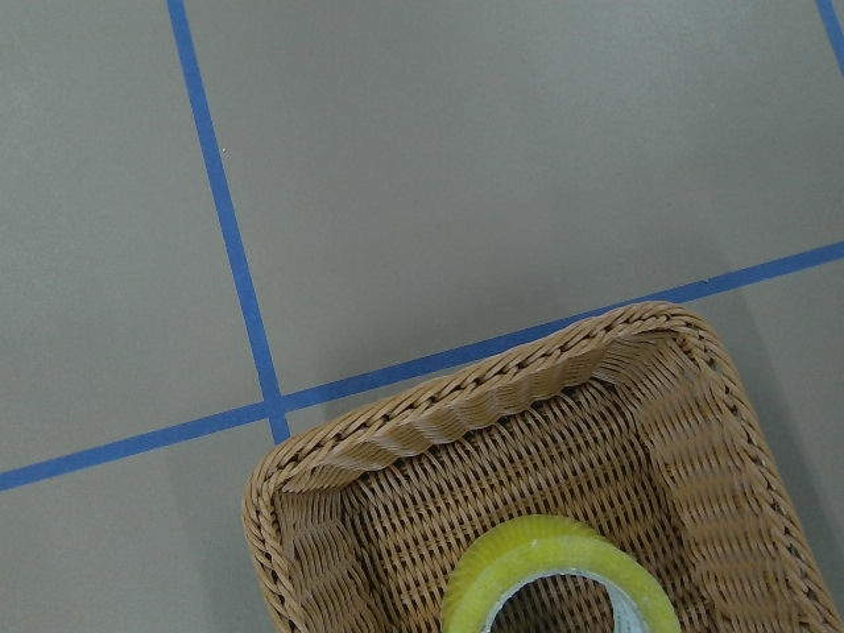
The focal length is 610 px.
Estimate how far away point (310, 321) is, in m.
0.371
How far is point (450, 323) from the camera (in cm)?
37.1
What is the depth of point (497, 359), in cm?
29.6
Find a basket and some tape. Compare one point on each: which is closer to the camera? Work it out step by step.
Basket: at (613, 422), depth ≈ 34.7 cm
Tape: at (522, 550), depth ≈ 29.1 cm
Depths: 29.1 < 34.7
Closer: tape
